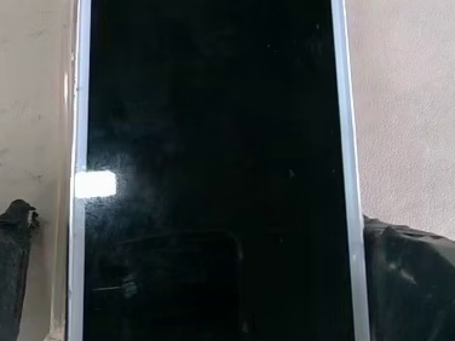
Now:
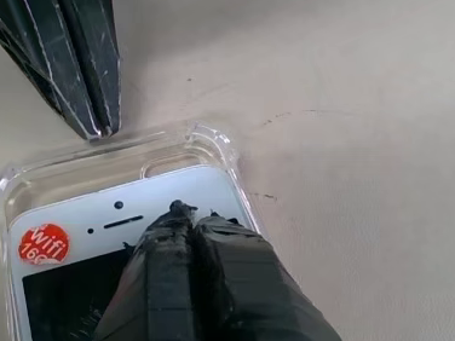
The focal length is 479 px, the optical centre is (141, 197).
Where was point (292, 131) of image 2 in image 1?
out of view
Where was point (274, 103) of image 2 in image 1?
out of view
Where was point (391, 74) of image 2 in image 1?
out of view
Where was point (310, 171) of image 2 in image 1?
out of view
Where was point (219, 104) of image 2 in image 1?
out of view
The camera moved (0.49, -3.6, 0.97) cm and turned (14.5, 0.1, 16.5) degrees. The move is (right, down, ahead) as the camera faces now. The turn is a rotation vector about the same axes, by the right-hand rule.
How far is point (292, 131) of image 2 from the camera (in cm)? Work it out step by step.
In image 1: out of view, so can't triangulate
Estimated depth ≈ 11.8 cm
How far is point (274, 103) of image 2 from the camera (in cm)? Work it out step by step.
In image 1: out of view, so can't triangulate
Estimated depth ≈ 12.1 cm
